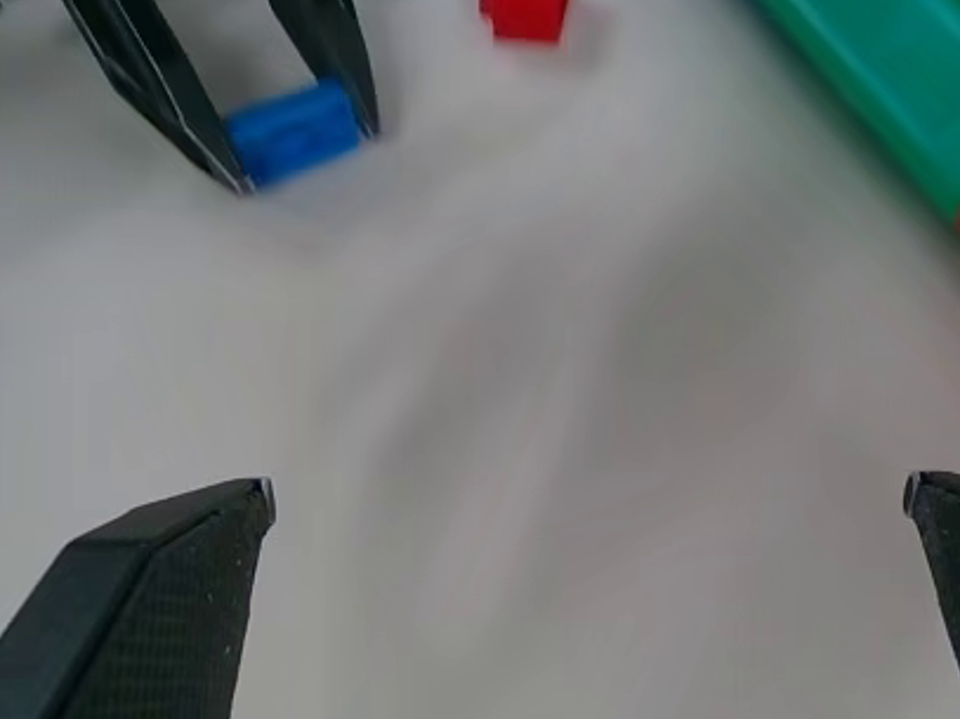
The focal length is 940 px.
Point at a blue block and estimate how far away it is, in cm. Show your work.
Position in the image: (305, 128)
Endpoints: (240, 154), (353, 106)
Span in the image = √((353 - 240)² + (154 - 106)²) = 123 px
True span ≈ 3.0 cm
Depth = focal length · true span / span in the image = 940 · 3.0 / 123 = 22.9 cm
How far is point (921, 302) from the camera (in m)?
0.215
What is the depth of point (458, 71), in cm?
26.1
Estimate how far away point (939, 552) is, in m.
0.098
